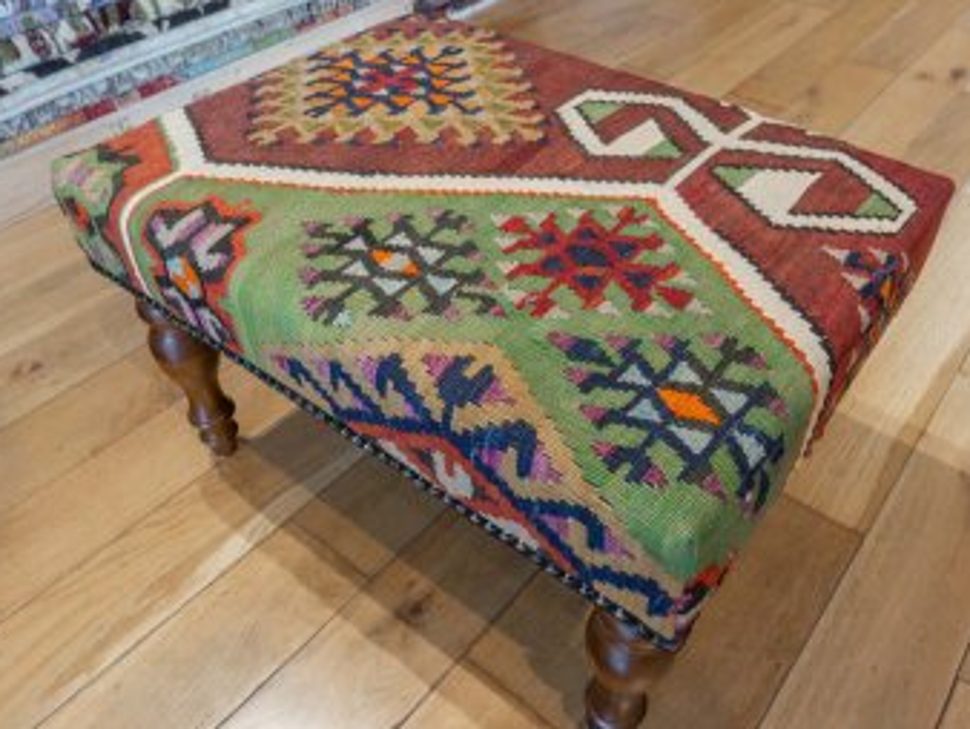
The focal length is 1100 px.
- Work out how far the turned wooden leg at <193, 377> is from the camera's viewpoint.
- 95.2 cm
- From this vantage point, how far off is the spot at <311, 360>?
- 74.8 cm
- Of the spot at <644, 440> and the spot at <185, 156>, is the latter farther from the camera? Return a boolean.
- True
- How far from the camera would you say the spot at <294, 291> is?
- 75.7 cm
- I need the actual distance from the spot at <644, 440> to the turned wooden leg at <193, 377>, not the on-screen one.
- 46.9 cm
